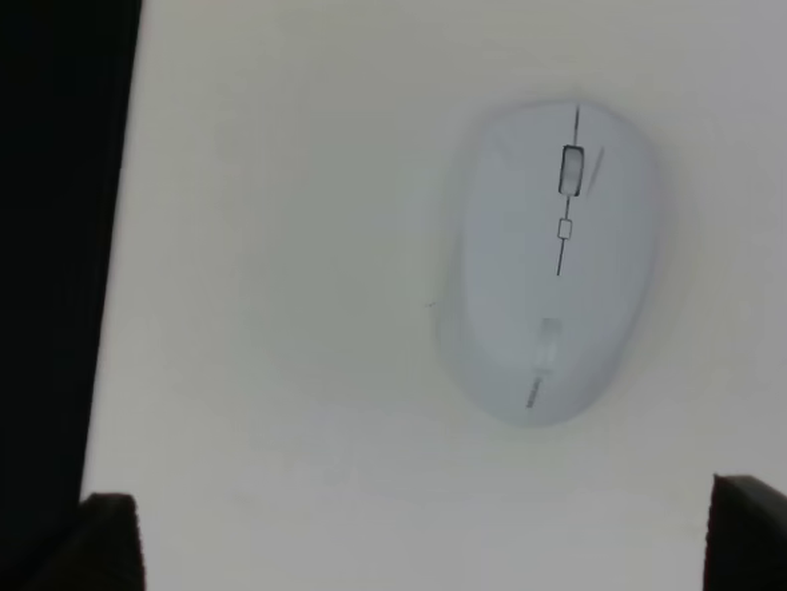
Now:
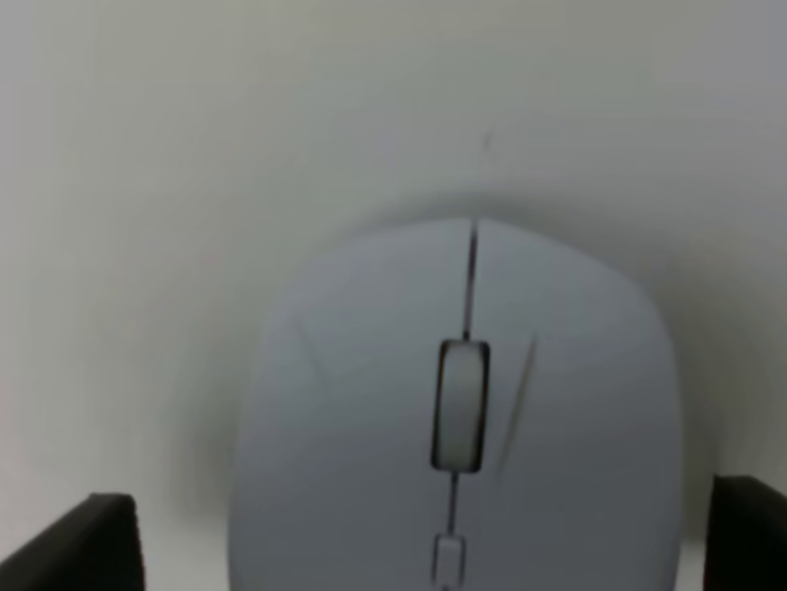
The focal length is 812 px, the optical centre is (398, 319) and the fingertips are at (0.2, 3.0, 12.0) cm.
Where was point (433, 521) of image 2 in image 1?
[558, 213]
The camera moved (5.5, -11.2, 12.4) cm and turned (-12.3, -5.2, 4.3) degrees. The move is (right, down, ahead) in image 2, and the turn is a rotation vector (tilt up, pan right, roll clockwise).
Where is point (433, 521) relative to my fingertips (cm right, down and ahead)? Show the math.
In image 1: (558, 213)
Lens distortion: small
Corrected for the turn = (558, 213) rotated by (12.3, 5.2, -4.3) degrees = (632, 7)
Disparity in y = 7 − 521 = -514 px
Pixels from centre = 7 − 319 = -312 px
Depth = (focal length × move down − pixels from centre × move ahead) ÷ disparity = (812 × (-11.2) − (-312) × 12.4) ÷ (-514) = (-9094.4 − (-3868.8)) ÷ (-514) = -5225.6 ÷ (-514) = 10.2 cm
Right of the camera = (x − centre x) × depth ÷ focal length = (433 − 398) × 10.2 ÷ 812 = 0.4 cm
Down from the camera = (y − centre y) × depth ÷ focal length = (521 − 319) × 10.2 ÷ 812 = 2.5 cm
From the fingertips = (right, down, depth) − fingertips = (0.4, 2.5, 10.2) − (0.2, 3.0, 12.0) = (0.2, -0.5, -1.8) cm
Between the fingers? maybe
